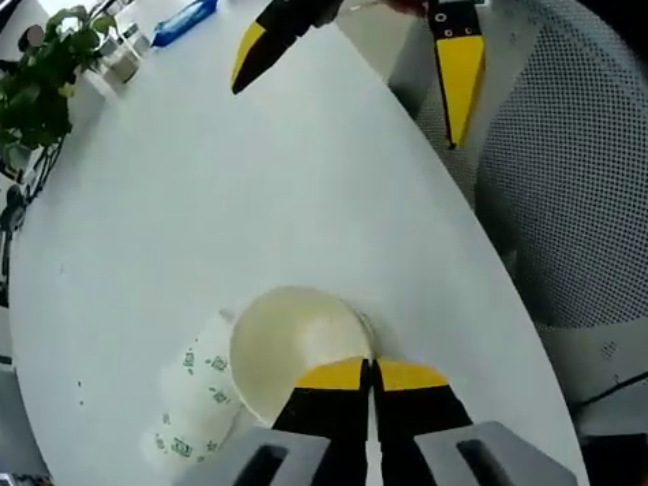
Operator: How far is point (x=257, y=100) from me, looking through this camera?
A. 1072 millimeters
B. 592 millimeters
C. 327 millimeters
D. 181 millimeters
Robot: C
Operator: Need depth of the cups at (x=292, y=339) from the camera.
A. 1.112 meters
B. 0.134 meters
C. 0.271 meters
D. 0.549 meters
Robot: B
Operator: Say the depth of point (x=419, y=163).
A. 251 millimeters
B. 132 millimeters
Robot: A
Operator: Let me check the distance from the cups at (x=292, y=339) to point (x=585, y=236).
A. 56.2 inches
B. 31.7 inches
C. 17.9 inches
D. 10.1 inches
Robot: D
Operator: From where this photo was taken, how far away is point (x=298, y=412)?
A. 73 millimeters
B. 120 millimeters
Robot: A
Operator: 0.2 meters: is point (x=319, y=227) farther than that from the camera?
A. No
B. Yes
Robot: B
